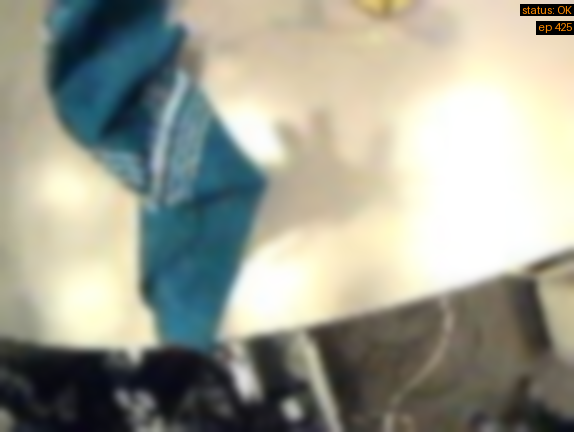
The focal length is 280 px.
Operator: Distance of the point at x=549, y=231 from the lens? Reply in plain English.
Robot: From the lens, the point at x=549, y=231 is about 220mm away.
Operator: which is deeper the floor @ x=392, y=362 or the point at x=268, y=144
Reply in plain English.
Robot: Of the pair the floor @ x=392, y=362 and the point at x=268, y=144, the one farther out is the floor @ x=392, y=362.
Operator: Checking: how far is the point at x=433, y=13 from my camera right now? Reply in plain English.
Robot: Relative to the camera, the point at x=433, y=13 sits at a depth of 236mm.
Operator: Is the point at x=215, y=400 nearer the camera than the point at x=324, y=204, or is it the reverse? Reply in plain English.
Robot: Of the point at x=324, y=204 and the point at x=215, y=400, the one nearer the lens is the point at x=324, y=204.
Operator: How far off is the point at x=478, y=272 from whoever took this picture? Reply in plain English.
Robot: The point at x=478, y=272 is at a depth of 232mm.
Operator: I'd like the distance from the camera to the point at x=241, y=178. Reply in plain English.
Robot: The range from the camera to the point at x=241, y=178 is 239mm.
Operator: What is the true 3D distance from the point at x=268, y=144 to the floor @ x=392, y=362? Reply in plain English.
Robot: The distance separating the point at x=268, y=144 and the floor @ x=392, y=362 is roughly 975mm.
